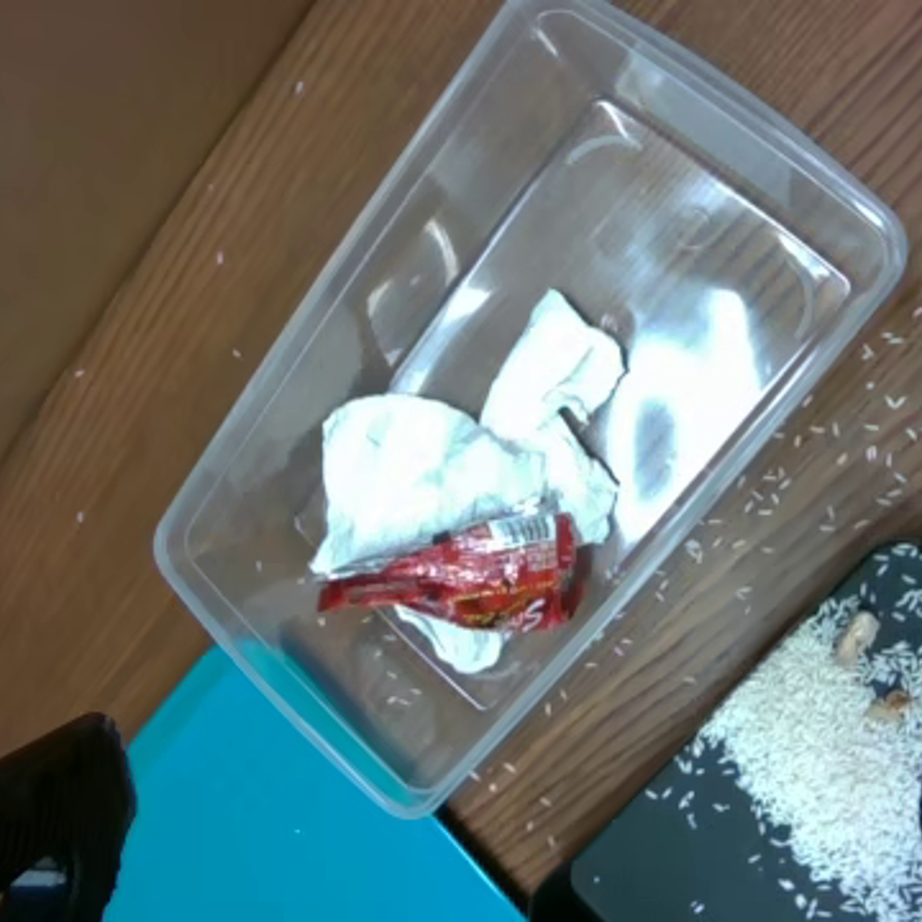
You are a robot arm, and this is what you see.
sideways offset of the red wrapper from fingertips ... left: 1.9cm
the red wrapper distance from viewpoint ... 41.4cm
